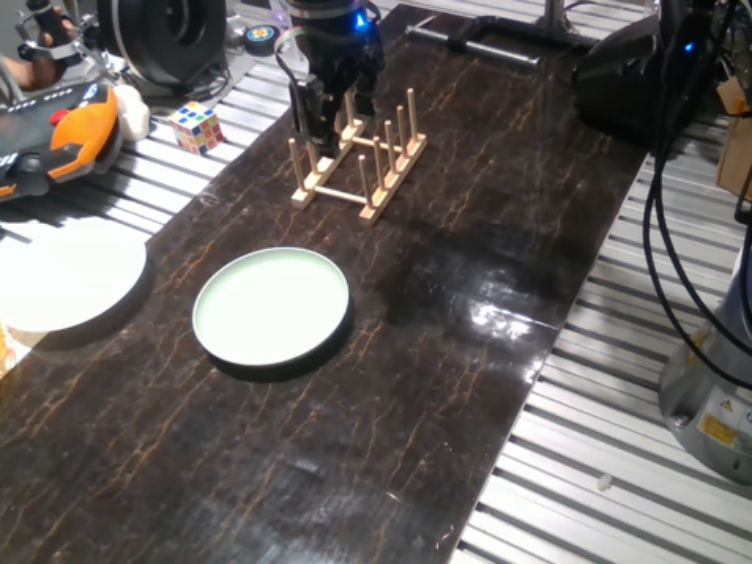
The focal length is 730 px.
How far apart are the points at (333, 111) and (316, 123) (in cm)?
2.9
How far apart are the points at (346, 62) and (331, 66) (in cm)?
2.6
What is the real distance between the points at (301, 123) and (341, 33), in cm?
10.3
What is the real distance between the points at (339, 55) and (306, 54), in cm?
3.5
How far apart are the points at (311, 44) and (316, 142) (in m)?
0.109
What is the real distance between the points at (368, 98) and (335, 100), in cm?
9.3
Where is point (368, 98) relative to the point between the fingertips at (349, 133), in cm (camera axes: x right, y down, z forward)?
2.1, -4.2, 0.8
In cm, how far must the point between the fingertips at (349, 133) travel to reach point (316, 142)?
6.0
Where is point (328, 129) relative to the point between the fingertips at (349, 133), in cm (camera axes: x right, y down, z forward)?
-1.3, 1.0, -6.5
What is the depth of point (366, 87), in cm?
82.5
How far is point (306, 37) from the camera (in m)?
0.705
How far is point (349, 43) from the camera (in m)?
0.710
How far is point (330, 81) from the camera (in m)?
0.740
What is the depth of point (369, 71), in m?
0.793
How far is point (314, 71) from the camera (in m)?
0.734
